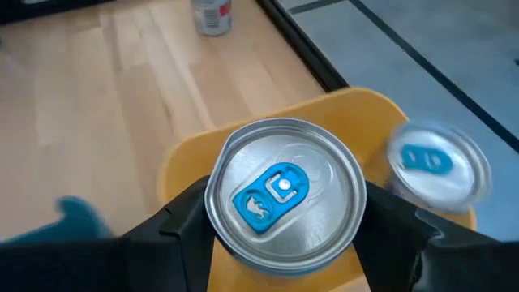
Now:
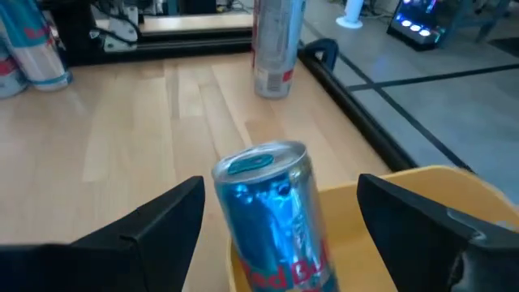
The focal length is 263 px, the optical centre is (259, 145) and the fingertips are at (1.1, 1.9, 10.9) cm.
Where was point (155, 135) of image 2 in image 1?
[101, 90]
